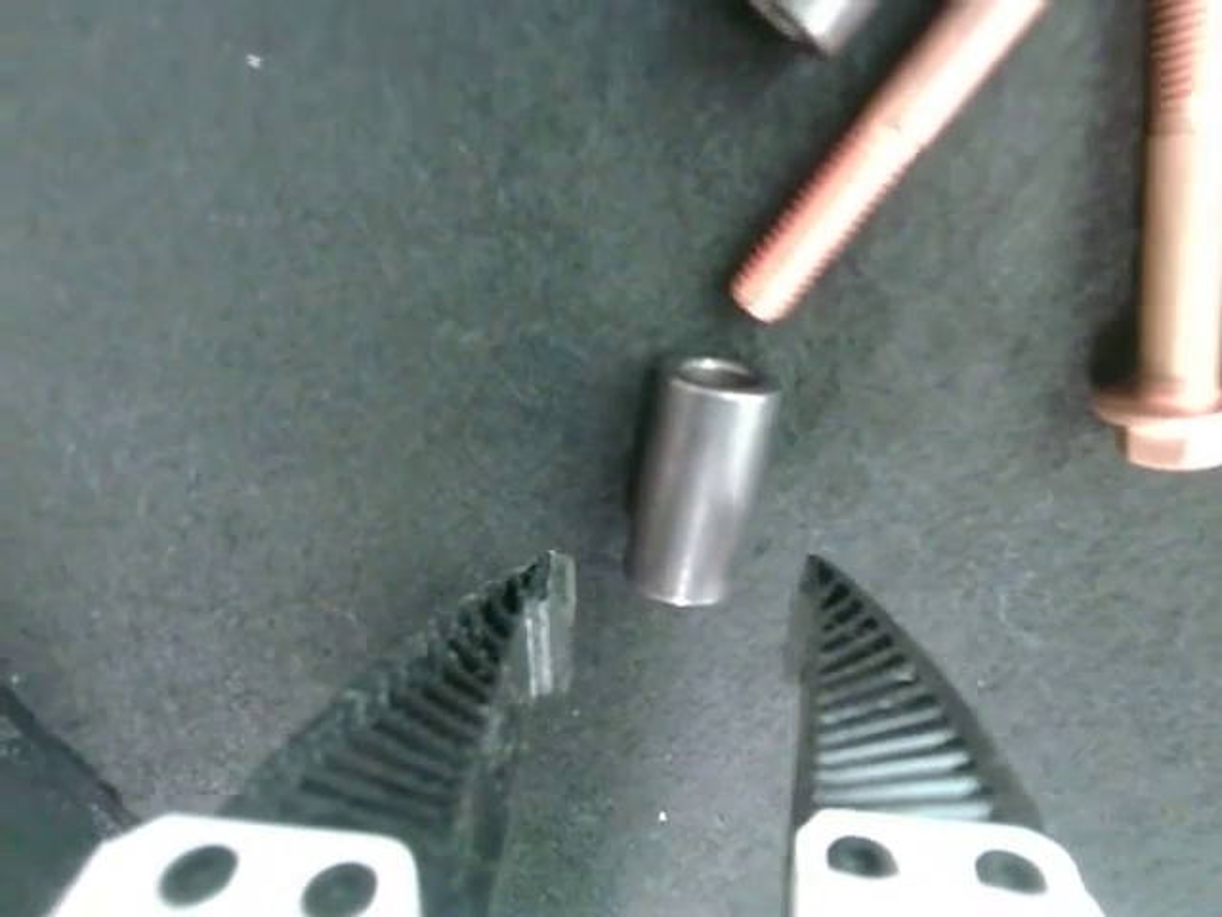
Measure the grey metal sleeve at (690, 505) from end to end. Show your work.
True size ~ 3.8 cm
Edge pixels: (669, 602), (724, 358)
Apparent size = sqrt((724 - 669)**2 + (602 - 358)**2) = 250 px
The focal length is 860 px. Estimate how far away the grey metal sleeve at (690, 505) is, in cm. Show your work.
Depth = focal length * true size / apparent size = 860 * 3.8 / 250 = 13.1 cm
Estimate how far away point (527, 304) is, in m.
0.128
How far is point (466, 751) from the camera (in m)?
0.091
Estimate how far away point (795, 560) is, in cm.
14.7
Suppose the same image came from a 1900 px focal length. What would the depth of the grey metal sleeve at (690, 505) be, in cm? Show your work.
Depth = focal length * true size / apparent size = 1900 * 3.8 / 250 = 28.9 cm
